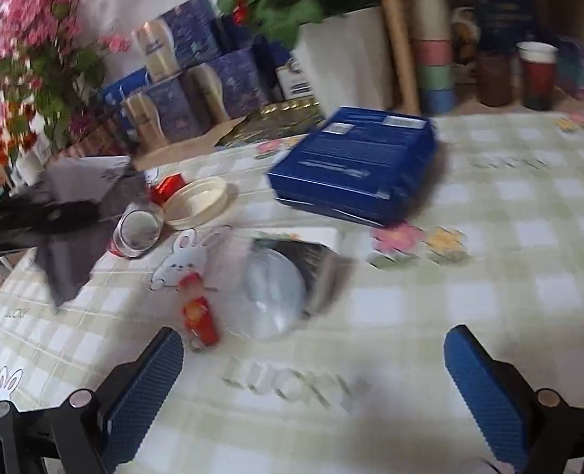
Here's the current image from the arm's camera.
The extra depth of point <285, 43> over point <224, 354> is 6 in.
Of the pair point <289, 262> and point <502, 450>, the one farther out is point <289, 262>.
The camera is separated from point <281, 406> by 7 in.
